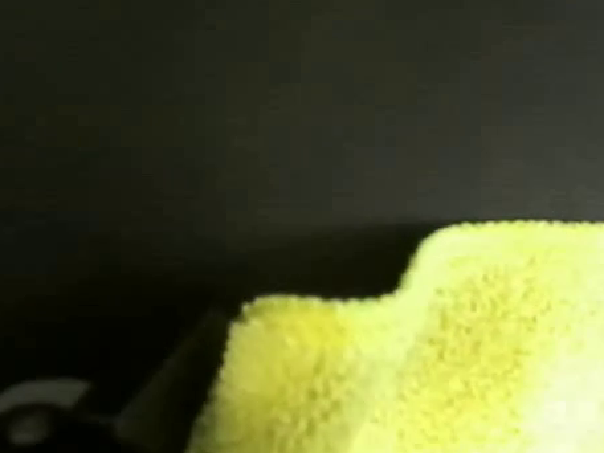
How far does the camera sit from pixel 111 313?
150mm

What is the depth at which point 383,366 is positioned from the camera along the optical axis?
0.531 ft

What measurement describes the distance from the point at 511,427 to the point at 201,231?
0.208 ft

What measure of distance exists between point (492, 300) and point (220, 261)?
4.8 centimetres

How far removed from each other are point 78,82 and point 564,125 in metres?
0.085

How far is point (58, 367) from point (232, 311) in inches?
1.11

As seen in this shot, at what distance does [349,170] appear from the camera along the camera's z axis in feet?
0.527

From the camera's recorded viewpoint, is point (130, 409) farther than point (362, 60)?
No

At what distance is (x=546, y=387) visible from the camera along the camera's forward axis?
171mm

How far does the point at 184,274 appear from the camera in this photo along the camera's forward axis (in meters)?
0.153

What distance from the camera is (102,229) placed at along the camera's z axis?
148 mm

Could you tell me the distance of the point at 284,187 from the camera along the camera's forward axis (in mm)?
157

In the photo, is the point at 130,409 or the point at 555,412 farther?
the point at 555,412

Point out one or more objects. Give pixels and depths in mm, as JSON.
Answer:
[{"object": "towel", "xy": [482, 342], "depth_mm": 167}]

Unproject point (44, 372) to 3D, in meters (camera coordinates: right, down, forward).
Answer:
(-0.039, 0.022, 0.147)

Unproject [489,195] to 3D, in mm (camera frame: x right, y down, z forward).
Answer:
(32, -6, 170)

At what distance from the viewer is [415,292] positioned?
16.4 cm
